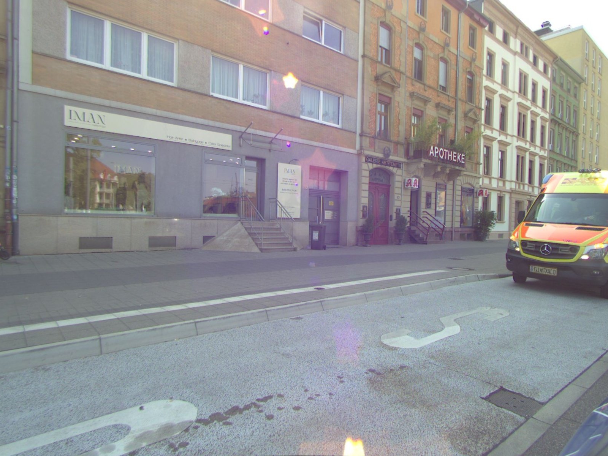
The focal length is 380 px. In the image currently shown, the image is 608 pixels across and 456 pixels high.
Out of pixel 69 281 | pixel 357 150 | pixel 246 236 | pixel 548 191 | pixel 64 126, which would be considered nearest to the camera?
pixel 69 281

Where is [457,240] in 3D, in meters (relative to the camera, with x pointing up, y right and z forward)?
(-0.76, 9.91, 24.33)

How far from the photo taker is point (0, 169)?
9.92 m

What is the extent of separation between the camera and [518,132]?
1208 inches

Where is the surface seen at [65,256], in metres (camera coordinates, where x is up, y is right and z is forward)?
(-0.75, -6.42, 10.16)

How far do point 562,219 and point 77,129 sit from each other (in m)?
12.9

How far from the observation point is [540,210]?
992 centimetres

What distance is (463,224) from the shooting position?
25.4 meters

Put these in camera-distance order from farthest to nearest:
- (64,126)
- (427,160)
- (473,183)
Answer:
(473,183)
(427,160)
(64,126)

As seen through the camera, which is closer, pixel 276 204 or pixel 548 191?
pixel 548 191

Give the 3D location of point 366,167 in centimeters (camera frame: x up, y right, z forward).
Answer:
(295, 314, 1886)

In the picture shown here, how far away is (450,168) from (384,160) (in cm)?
683

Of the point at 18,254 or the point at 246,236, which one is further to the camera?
the point at 246,236

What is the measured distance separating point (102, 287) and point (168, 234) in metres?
6.28

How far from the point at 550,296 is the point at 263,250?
27.9ft

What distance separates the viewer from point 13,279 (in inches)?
275

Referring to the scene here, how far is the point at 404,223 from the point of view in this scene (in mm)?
20323

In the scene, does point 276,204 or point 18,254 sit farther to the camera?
point 276,204

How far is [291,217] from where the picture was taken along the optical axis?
16179 millimetres

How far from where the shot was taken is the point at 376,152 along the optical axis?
19128 mm

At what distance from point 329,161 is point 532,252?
34.9 feet

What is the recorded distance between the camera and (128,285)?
22.5 ft

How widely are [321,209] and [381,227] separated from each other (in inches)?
164
